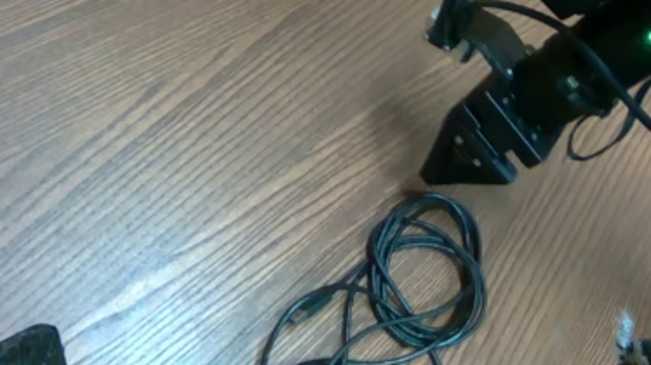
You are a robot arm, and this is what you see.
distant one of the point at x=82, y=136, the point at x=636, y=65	the point at x=82, y=136
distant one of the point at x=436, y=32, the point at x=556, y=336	the point at x=556, y=336
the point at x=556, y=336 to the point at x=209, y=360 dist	29.3 cm
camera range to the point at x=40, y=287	37.0 cm
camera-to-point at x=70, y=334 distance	36.4 cm
